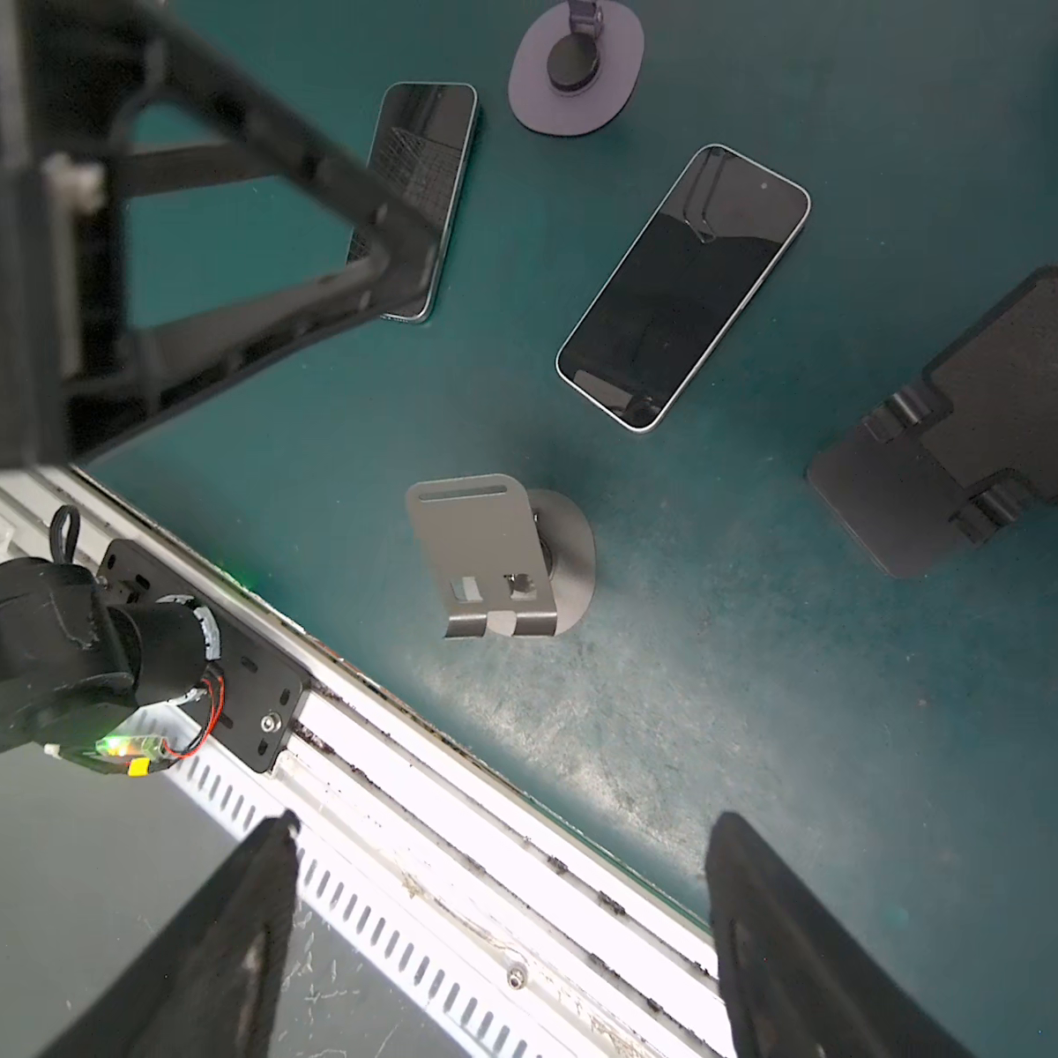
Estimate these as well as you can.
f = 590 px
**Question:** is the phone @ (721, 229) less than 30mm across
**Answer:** No

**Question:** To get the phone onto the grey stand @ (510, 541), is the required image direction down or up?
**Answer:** Down

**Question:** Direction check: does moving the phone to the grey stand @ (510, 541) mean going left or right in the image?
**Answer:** Left

